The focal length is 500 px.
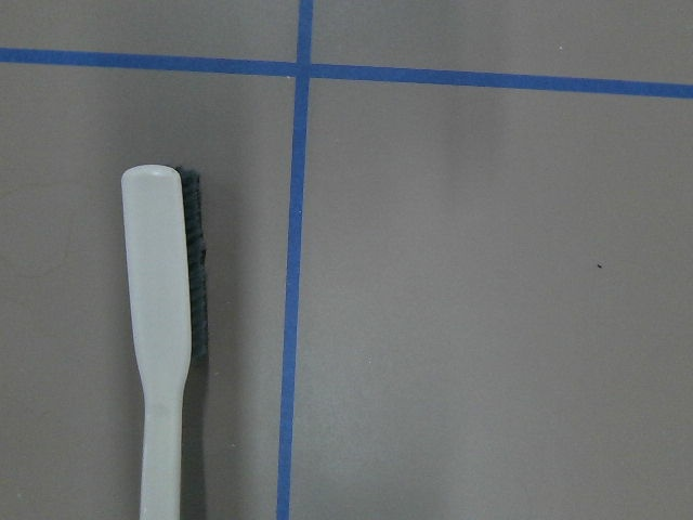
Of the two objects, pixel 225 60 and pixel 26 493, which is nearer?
pixel 225 60

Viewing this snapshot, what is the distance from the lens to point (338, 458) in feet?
1.31

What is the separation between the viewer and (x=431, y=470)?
15.79 inches

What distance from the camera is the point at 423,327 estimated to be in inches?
15.31

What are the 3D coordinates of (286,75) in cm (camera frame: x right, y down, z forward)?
(-4.5, -13.4, 36.7)

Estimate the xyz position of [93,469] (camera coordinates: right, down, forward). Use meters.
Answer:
(-0.202, 0.168, 0.397)

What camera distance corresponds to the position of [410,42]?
366mm

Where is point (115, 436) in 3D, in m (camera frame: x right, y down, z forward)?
(-0.183, 0.140, 0.394)

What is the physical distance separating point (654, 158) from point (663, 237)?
2.39 inches

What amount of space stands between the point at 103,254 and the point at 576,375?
37.8 centimetres

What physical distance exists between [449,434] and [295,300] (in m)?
0.16

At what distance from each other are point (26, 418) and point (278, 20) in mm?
362

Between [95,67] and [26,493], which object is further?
[26,493]

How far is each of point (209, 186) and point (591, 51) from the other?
0.30 metres

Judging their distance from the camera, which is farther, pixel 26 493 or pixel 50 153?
pixel 26 493

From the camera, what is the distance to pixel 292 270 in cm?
38.2

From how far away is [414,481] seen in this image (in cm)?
40.2

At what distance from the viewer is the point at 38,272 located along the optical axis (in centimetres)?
38.0

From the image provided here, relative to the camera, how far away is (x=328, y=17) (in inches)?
14.31

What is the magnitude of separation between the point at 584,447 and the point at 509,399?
74mm

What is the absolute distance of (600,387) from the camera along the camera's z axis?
1.298 ft
